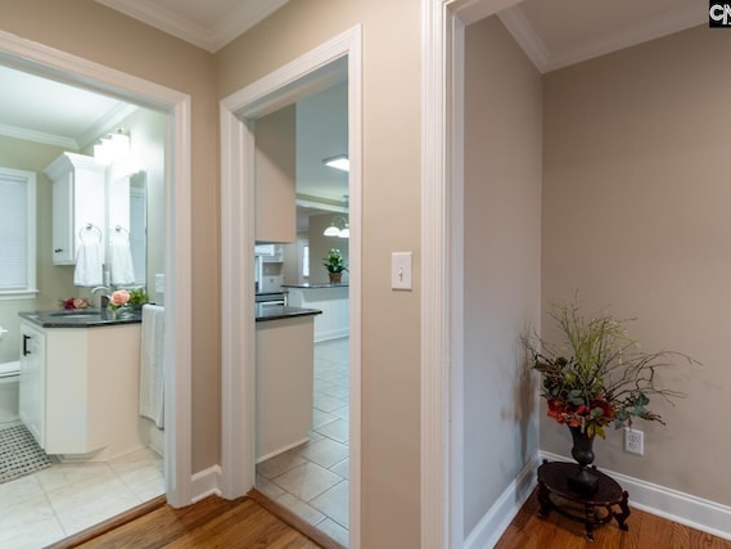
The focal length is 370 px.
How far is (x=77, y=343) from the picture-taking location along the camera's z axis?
88.2 inches

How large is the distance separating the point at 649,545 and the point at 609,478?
0.27 meters

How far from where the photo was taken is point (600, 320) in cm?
208

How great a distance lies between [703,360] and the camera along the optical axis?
184cm

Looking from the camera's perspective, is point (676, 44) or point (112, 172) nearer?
point (676, 44)

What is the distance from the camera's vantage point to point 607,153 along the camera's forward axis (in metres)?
2.05

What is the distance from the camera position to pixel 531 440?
218 cm

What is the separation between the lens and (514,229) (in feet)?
6.24

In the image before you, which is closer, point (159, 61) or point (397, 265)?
point (397, 265)

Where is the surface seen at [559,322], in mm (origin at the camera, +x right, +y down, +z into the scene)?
(1137, 279, 2207)

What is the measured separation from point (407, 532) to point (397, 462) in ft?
0.77

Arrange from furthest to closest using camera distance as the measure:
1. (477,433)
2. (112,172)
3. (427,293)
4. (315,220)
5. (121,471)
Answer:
(315,220), (112,172), (121,471), (477,433), (427,293)

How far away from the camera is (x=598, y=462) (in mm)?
2120

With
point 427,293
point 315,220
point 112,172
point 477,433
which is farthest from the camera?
point 315,220

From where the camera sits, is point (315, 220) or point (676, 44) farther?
point (315, 220)

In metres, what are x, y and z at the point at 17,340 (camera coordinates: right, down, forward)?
(-3.23, 0.61, 3.26)

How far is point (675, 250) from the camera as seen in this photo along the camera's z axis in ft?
6.20

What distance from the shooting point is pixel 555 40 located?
79.4 inches

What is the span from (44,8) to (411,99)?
61.8 inches

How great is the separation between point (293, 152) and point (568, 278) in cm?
184

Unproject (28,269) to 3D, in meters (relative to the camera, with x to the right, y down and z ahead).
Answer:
(-3.21, -0.05, 3.36)

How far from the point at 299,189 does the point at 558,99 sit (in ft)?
16.9

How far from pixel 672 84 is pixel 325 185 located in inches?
207
